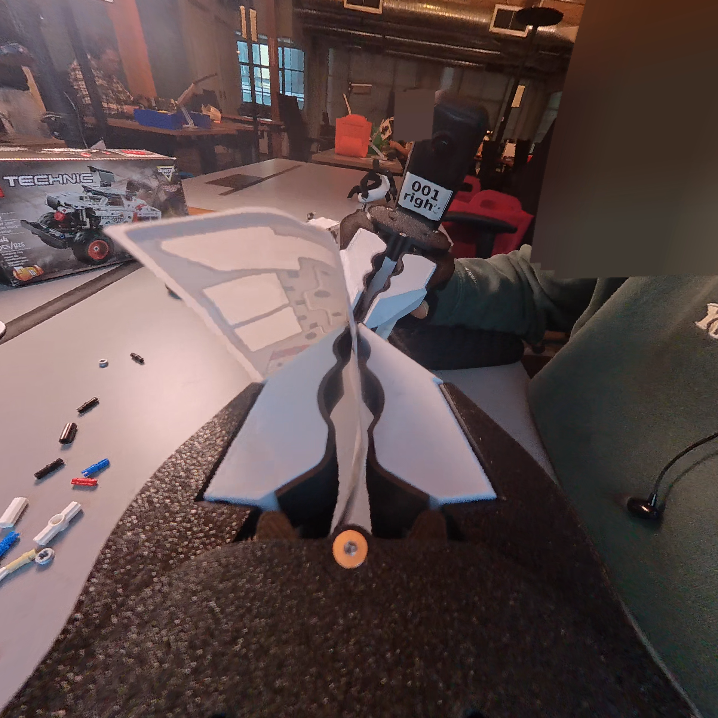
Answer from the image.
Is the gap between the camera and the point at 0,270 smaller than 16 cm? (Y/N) N
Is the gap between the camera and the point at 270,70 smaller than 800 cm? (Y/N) Y
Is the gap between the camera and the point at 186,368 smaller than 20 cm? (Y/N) N
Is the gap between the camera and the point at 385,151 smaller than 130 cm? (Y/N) N
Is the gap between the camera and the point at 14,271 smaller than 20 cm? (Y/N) N
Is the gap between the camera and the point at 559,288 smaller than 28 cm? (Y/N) N
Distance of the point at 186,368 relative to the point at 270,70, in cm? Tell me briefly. Roughly 605.2 cm in a straight line.
